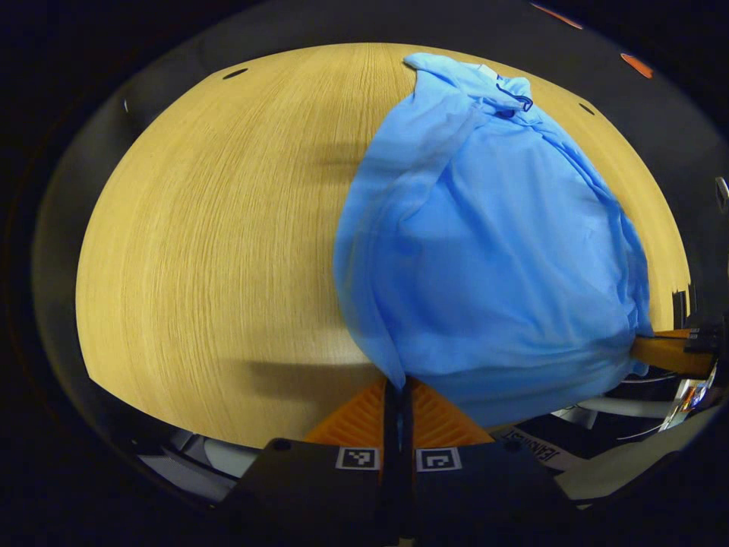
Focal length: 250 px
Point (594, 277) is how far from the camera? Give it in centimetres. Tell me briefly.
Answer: It's 15.1 cm away.
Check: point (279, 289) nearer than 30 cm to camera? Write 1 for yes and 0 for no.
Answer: 1
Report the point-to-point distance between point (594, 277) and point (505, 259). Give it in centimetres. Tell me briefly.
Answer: It's about 11.4 cm.
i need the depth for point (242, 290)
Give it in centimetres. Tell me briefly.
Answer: 15.5 cm.
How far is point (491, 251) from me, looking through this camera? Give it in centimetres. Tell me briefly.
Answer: Maybe 15.5 cm.
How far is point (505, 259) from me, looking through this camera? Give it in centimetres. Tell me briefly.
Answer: It's roughly 15.4 cm from the lens.
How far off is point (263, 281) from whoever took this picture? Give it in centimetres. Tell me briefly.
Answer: About 15.6 cm.
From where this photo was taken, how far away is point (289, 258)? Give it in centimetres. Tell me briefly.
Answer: Somewhere near 16.0 cm.
